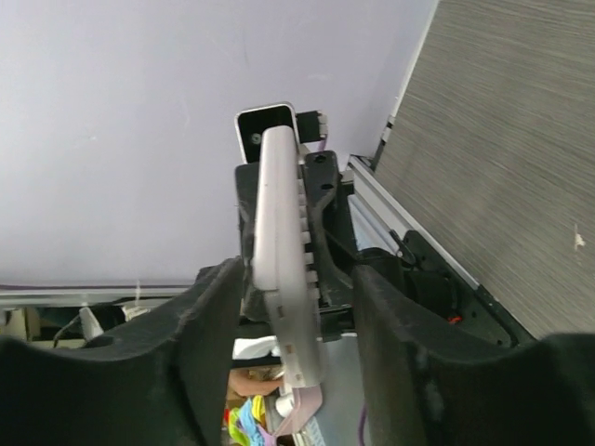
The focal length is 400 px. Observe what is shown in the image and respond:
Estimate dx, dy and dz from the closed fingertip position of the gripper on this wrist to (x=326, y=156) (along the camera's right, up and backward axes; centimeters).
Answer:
(1.9, 6.0, -11.2)

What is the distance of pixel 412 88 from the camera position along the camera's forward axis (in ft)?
1.844

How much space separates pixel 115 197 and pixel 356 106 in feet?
1.325

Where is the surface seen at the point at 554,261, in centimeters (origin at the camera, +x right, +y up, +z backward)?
(23.5, -3.5, -36.0)

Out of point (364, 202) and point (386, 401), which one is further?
point (364, 202)

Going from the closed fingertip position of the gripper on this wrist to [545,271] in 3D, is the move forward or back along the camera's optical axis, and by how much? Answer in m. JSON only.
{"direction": "forward", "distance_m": 0.219}

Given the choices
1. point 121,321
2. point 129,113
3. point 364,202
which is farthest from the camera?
point 121,321

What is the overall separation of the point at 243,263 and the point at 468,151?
0.388 metres

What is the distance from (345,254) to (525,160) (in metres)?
0.277

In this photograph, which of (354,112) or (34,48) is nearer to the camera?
(34,48)

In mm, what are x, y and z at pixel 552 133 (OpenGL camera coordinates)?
(238, 84, -368)

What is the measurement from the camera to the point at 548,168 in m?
0.371

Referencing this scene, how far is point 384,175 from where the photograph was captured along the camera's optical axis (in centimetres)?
61.5

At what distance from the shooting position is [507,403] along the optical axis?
0.146 ft

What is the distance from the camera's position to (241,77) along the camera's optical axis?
572 mm

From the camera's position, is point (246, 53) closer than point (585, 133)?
No

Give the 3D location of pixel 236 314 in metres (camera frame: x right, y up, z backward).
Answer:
(-0.021, -0.031, -0.138)

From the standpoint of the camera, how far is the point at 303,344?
124 millimetres

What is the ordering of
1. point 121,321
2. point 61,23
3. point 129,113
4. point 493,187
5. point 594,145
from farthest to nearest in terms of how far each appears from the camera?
point 121,321 > point 129,113 > point 61,23 > point 493,187 > point 594,145

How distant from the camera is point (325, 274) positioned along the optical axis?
17.2 centimetres

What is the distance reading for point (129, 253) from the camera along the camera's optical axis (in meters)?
0.677

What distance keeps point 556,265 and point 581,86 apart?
15.9cm

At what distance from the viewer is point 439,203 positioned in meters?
0.501

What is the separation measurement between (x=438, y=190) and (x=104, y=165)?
0.466 meters

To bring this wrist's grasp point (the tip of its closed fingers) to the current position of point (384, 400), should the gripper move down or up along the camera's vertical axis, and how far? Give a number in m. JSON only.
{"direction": "down", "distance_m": 0.023}

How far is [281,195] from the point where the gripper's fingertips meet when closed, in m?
0.029

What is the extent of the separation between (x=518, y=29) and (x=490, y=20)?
0.144 ft
